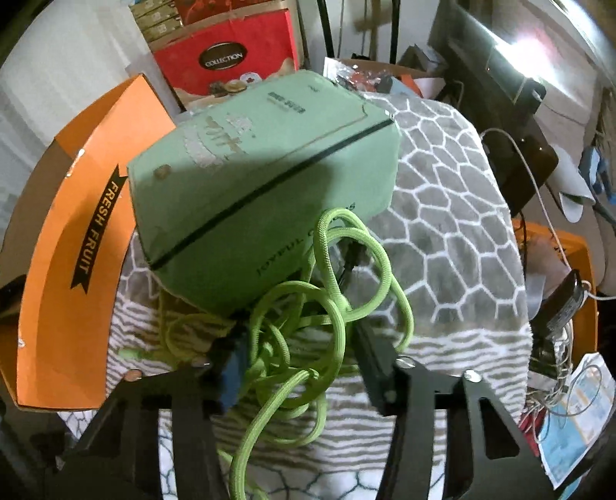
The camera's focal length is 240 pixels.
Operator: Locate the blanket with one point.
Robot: (443, 230)
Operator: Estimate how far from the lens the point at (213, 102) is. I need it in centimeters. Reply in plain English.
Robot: The depth is 50.6 cm.
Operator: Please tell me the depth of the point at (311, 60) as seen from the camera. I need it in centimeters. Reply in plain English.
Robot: Around 69.2 cm.
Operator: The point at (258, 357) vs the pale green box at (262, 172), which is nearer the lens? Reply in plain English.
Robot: The pale green box at (262, 172) is nearer the lens.
